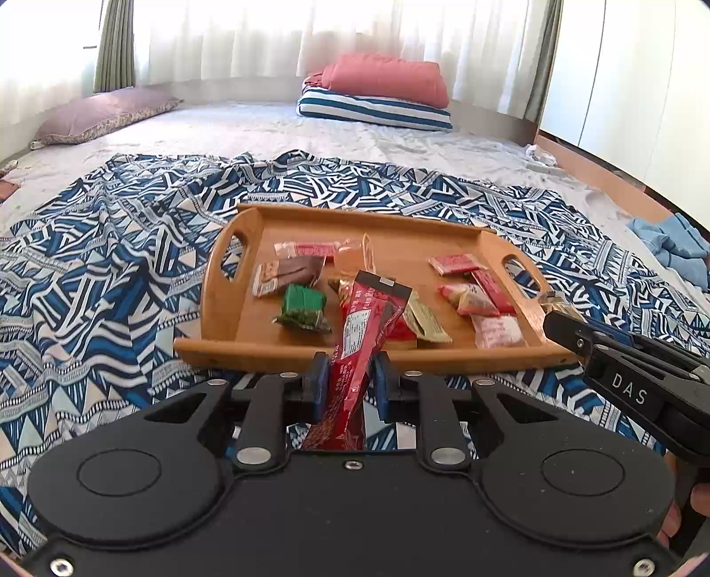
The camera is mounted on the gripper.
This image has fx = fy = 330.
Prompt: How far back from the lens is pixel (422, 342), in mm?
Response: 270

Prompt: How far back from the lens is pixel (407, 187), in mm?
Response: 605

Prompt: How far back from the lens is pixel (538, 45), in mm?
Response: 1313

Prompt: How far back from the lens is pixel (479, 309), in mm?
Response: 303

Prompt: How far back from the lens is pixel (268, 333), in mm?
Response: 271

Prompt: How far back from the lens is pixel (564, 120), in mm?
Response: 1226

